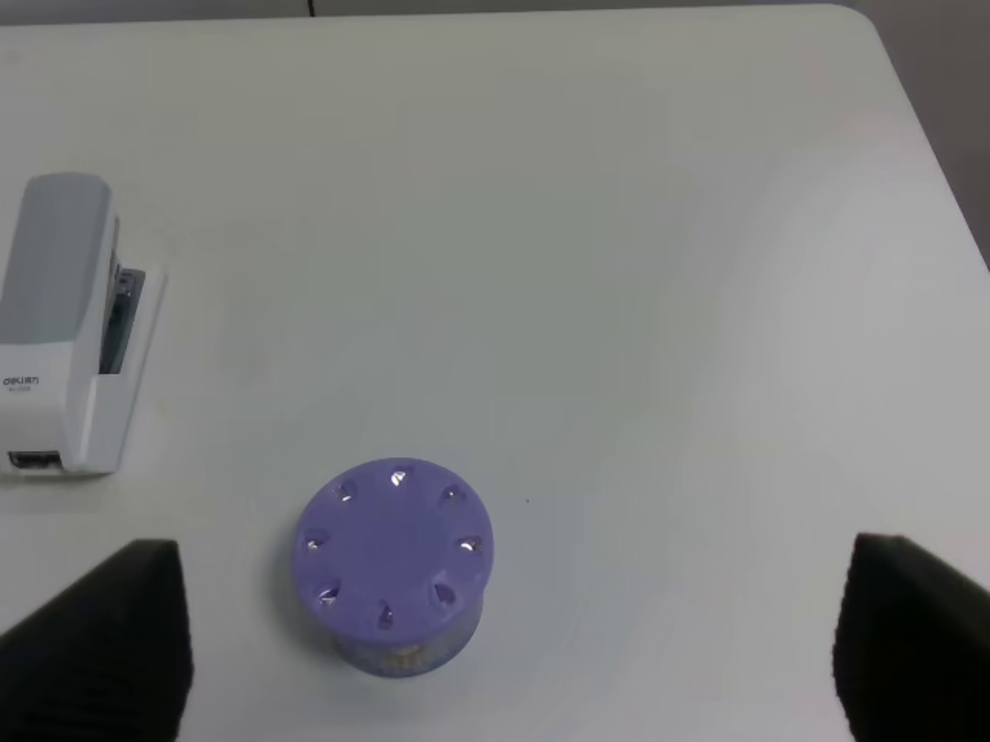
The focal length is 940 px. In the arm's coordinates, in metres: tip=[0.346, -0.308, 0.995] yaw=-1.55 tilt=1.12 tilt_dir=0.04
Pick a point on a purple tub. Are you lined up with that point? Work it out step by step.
Purple tub: at (395, 563)
Spot straight below the gripper: below the image
Gap right in the image: about -0.040 m
Gap up in the image: about 0.120 m
Image right, in the arm's axes = (cos(yaw), sin(yaw)) = (cos(-1.55), sin(-1.55)) = (0.021, -1.000)
Image up, in the arm's axes = (-sin(yaw), cos(yaw)) = (1.000, 0.021)
Move = gap right * image right + gap up * image up = -0.040 * (0.021, -1.000) + 0.120 * (1.000, 0.021) = (0.119, 0.043) m
Goal = tip + move = (0.346, -0.308) + (0.119, 0.043) = (0.465, -0.265) m
Distance to move = sqrt(0.119^2 + 0.043^2) = 0.127 m
Lined up (within 0.02 m)? 0.127 >= 0.02, so no
